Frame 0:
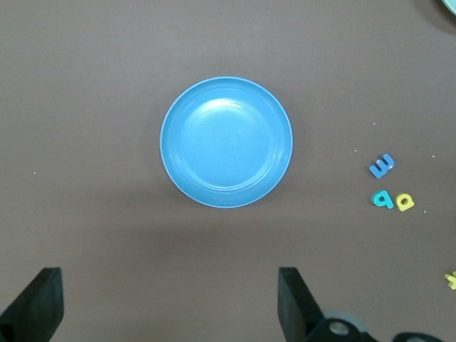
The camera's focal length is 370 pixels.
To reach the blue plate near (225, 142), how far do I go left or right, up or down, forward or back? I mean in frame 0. 2.2 in right, 0.8 in up, 15.8 in forward
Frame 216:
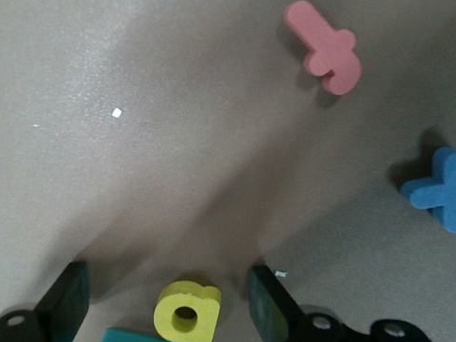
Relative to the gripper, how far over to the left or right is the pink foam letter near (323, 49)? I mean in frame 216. 2.0 in right
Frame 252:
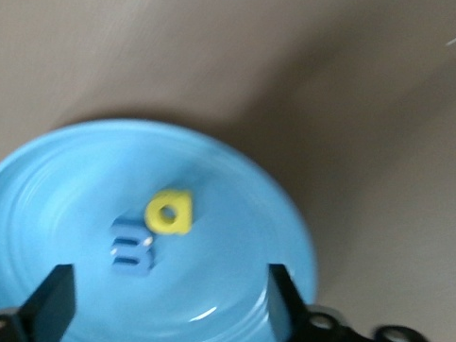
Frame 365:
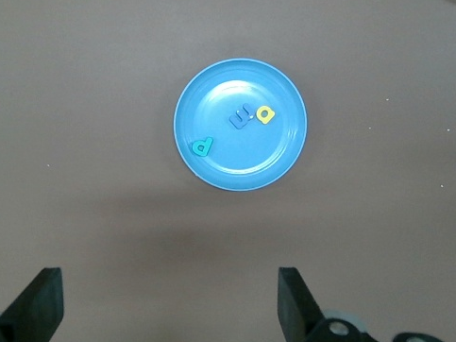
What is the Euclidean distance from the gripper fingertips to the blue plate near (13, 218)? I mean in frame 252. ~4.2 in
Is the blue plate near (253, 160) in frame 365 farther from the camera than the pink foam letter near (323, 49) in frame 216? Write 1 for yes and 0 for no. 1
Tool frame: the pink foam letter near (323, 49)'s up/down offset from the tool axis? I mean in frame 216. 3.7 in up
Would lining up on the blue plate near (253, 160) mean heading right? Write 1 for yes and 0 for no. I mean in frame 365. 1
